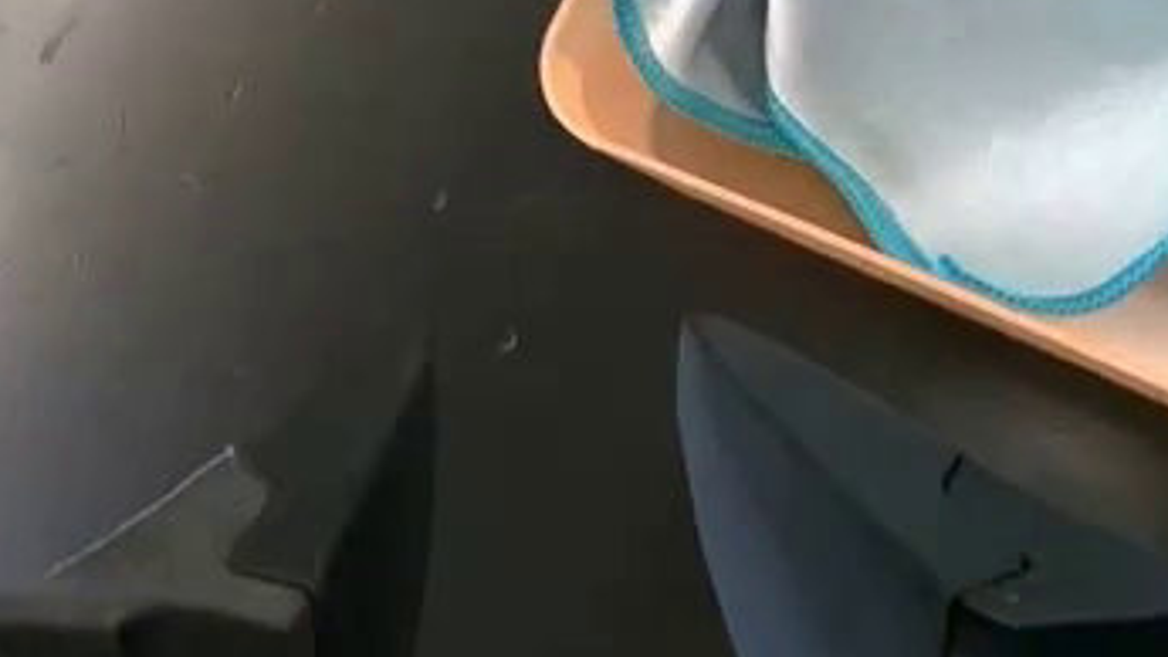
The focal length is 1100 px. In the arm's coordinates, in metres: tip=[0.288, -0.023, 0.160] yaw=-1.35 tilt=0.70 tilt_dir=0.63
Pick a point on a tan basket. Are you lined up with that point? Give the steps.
Tan basket: at (722, 160)
Going straight down, the gripper lands at: (723, 433)
Offset right in the picture ≈ 0.009 m
Offset up in the picture ≈ 0.047 m
Picture right, in the arm's axes = (cos(yaw), sin(yaw)) = (cos(-1.35), sin(-1.35)) = (0.219, -0.976)
Picture up, in the arm's axes = (-sin(yaw), cos(yaw)) = (0.976, 0.219)
Move = offset right × picture right + offset up × picture up = 0.009 × (0.219, -0.976) + 0.047 × (0.976, 0.219) = (0.048, 0.002) m
Goal = tip + move = (0.288, -0.023) + (0.048, 0.002) = (0.336, -0.021) m
Distance to move = √(0.048² + 0.002²) = 0.048 m
Lined up (within 0.02 m)? 0.048 ≥ 0.02, so no
